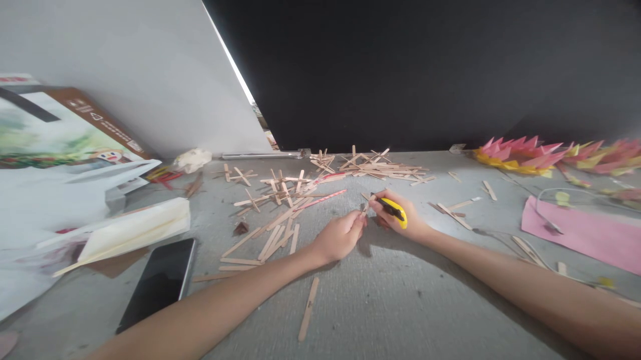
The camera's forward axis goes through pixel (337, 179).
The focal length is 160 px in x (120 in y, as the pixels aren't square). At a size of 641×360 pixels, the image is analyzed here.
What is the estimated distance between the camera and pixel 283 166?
0.570m

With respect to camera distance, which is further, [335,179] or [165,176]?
[165,176]

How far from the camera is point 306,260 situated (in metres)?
0.263

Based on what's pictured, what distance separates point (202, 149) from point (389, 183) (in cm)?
68.1

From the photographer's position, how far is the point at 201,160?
1.933 ft

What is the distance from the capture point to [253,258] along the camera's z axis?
0.317 meters

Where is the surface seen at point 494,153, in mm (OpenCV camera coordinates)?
(497, -108, 502)

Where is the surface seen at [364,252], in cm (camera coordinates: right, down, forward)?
(5.5, 19.6, 31.8)

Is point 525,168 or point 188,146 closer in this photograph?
point 525,168

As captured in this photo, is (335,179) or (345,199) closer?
(345,199)

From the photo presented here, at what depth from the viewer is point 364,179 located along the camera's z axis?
494 millimetres

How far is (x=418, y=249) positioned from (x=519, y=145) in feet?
1.954

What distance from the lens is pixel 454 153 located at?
1.958 ft

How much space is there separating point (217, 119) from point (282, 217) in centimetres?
48.4

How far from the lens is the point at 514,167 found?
0.488 meters

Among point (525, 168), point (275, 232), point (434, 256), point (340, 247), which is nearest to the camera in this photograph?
point (340, 247)

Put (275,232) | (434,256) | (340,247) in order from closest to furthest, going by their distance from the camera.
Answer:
(340,247) → (434,256) → (275,232)

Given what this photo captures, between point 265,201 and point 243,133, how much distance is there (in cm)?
33.5

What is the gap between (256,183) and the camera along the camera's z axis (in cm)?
50.0

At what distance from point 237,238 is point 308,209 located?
17.4cm

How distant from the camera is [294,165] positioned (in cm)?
57.1

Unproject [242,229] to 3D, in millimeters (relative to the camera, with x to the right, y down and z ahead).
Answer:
(-216, 155, 363)

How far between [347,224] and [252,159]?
52.1cm
